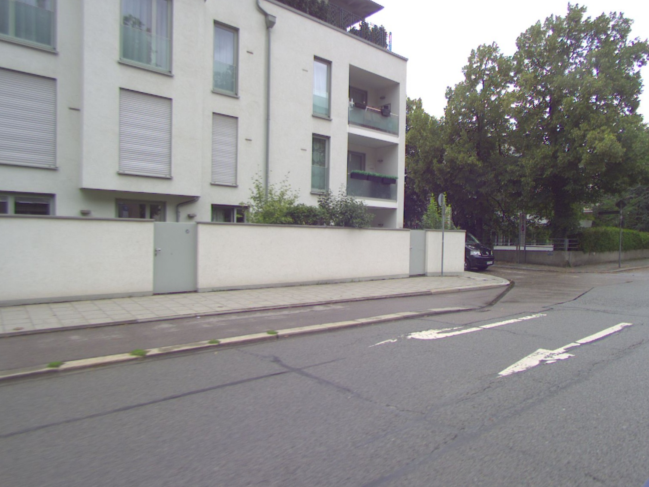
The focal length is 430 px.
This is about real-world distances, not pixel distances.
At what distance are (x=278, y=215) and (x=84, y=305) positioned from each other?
5.06 meters

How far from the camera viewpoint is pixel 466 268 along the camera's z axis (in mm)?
20267

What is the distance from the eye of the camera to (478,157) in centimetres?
2571

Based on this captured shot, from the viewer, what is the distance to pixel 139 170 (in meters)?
12.2

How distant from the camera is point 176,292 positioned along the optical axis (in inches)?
392

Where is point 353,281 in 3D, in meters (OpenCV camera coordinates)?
(0.90, 1.11, 13.05)

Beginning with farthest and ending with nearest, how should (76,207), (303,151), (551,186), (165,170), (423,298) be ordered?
(551,186) > (303,151) > (165,170) > (76,207) > (423,298)

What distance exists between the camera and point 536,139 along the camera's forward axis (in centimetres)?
2329

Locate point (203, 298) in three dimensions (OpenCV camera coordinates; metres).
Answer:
(-2.62, 1.15, 9.35)

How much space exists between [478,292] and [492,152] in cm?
1681

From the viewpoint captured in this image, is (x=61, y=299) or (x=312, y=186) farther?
(x=312, y=186)

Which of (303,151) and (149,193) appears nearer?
(149,193)

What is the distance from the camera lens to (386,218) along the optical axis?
65.9 ft

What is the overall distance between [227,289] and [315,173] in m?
7.53

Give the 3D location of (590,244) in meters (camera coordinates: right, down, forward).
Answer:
(15.60, 0.05, 24.41)

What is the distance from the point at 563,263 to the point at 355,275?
16.2 meters

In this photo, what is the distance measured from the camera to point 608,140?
18.1 m

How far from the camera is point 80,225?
869cm

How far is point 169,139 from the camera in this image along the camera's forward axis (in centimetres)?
1265

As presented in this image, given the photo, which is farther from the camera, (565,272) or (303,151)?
(565,272)

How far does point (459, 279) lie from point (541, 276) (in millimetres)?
5135

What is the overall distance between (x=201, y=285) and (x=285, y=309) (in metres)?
2.68

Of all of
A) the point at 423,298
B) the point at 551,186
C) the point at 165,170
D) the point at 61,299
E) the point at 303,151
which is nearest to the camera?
the point at 61,299
